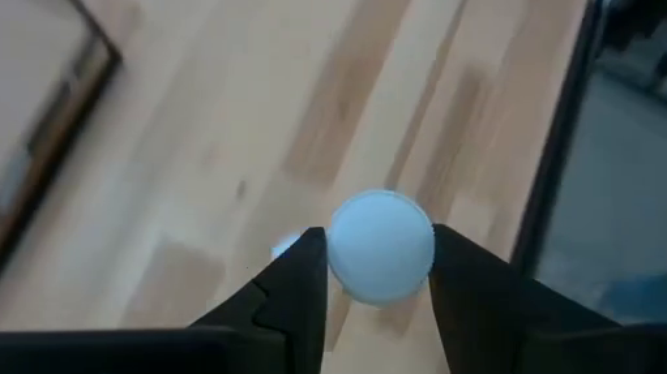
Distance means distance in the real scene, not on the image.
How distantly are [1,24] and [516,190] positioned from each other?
35.7 centimetres

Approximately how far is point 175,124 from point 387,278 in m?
0.238

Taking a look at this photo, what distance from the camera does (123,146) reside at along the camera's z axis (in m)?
0.286

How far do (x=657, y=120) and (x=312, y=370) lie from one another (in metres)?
1.593

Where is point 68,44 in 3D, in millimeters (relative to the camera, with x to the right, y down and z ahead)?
(-158, -85, 249)

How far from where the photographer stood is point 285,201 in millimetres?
295

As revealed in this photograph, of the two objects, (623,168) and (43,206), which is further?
(623,168)

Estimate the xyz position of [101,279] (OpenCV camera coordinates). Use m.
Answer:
(-0.149, 0.059, 0.271)

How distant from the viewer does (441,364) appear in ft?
0.952

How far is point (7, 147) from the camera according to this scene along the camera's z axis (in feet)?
0.769

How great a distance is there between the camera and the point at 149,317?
27.1cm

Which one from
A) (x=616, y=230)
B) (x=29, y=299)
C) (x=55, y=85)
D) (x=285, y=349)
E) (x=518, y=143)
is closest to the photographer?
(x=285, y=349)

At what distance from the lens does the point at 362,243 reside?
0.102m

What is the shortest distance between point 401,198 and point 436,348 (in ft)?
0.731

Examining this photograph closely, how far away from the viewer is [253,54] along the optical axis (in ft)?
1.015

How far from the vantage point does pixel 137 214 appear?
11.05 inches

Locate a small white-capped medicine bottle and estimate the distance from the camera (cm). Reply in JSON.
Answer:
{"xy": [381, 245], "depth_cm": 10.2}

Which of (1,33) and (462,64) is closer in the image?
(1,33)
